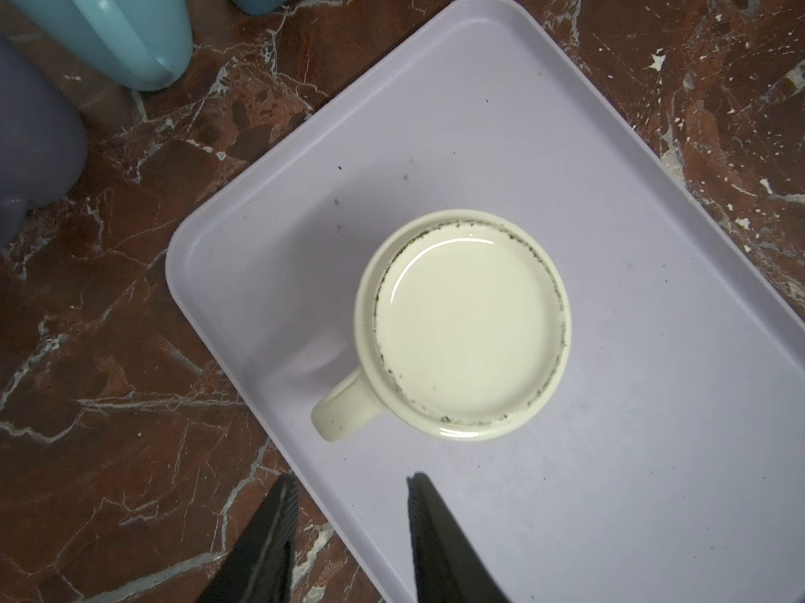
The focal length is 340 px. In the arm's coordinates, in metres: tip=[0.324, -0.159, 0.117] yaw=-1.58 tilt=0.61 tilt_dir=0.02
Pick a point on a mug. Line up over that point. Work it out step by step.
Mug: pixel (461, 317)
Going straight down, the gripper lands at: (355, 420)
Offset right in the image: about 0.041 m
Offset up in the image: about 0.049 m
Image right, in the arm's axes = (cos(yaw), sin(yaw)) = (cos(-1.58), sin(-1.58)) = (-0.009, -1.000)
Image up, in the arm's axes = (-sin(yaw), cos(yaw)) = (1.000, -0.009)
Move = offset right * image right + offset up * image up = 0.041 * (-0.009, -1.000) + 0.049 * (1.000, -0.009) = (0.049, -0.041) m
New position = tip + move = (0.324, -0.159) + (0.049, -0.041) = (0.373, -0.200) m
Distance to move = sqrt(0.049^2 + (-0.041)^2) = 0.064 m
Already lined up (within 0.02 m)? 0.064 >= 0.02, so no
